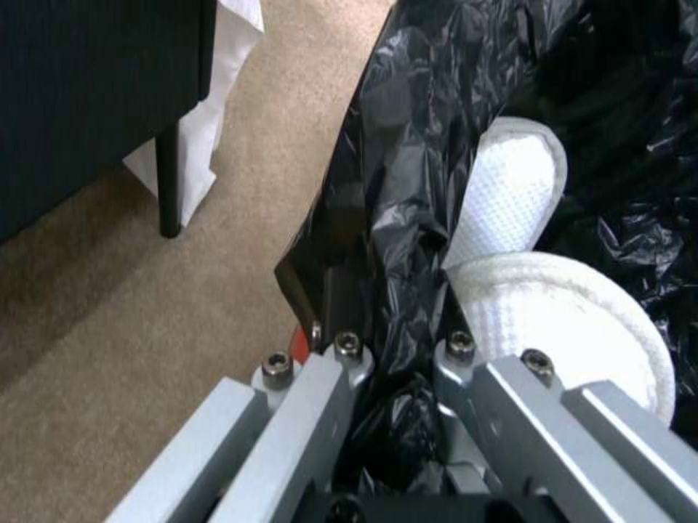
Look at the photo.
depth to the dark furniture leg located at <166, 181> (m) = 0.417
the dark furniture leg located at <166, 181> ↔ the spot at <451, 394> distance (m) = 0.416
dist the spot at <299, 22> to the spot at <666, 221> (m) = 0.732
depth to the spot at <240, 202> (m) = 0.551
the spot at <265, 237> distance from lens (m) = 0.546
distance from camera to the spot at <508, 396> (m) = 0.075
